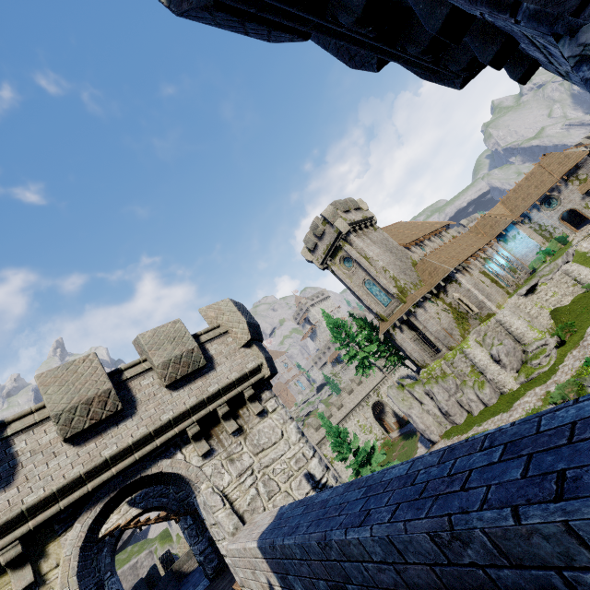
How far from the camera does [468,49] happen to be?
10.1 ft

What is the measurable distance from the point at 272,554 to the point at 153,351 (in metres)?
6.17

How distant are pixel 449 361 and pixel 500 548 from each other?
31671 mm

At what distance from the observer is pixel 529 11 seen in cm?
102

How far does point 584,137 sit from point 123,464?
82028 mm

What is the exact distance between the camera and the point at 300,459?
9297 mm

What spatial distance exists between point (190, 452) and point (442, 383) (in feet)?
91.2

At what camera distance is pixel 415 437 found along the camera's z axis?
44.7 metres

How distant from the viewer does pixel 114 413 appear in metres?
7.71

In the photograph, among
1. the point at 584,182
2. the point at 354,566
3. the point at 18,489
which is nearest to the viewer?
the point at 354,566

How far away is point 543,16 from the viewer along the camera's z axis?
1.01 m

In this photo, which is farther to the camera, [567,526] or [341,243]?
[341,243]

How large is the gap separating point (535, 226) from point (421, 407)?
2798cm

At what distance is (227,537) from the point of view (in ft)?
24.6

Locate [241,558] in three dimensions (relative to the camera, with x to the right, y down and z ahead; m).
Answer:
(-1.12, 5.57, 6.24)

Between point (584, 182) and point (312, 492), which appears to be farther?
point (584, 182)

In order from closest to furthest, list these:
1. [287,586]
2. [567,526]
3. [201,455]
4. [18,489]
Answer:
[567,526] < [287,586] < [18,489] < [201,455]

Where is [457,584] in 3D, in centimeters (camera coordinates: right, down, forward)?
(108, 192, 195)

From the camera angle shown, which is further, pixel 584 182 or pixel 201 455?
pixel 584 182

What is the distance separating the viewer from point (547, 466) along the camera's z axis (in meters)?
1.63

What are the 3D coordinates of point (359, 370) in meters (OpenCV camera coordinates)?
(8.23, 9.65, 37.88)

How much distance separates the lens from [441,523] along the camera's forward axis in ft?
6.30

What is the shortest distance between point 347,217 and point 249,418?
29.1 metres
